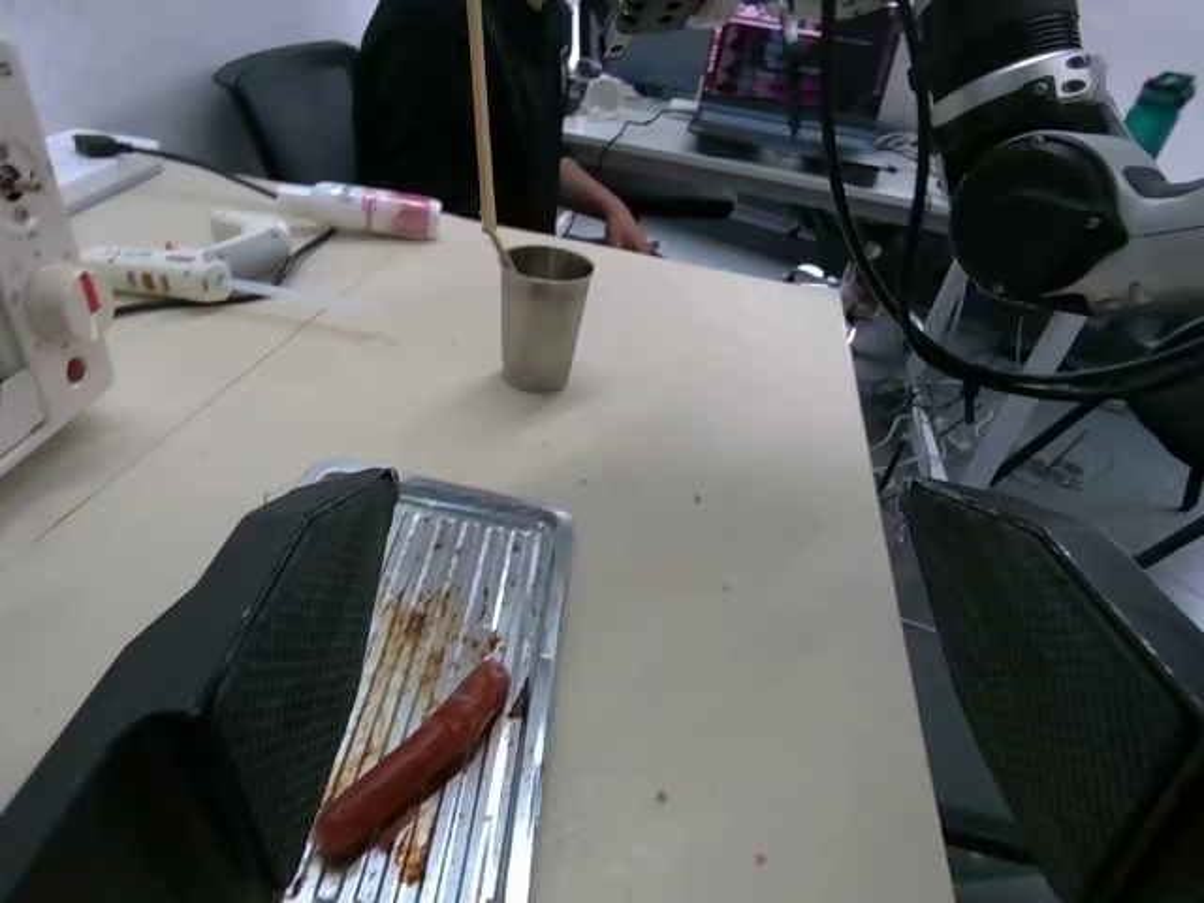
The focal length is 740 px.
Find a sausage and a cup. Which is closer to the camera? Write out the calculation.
Sausage: pixel (399, 779), depth ≈ 24.9 cm
Cup: pixel (546, 286), depth ≈ 45.6 cm
Depths: 24.9 < 45.6
Answer: sausage
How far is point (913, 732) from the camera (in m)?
0.302
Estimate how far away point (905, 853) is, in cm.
25.9
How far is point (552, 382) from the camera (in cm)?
48.4
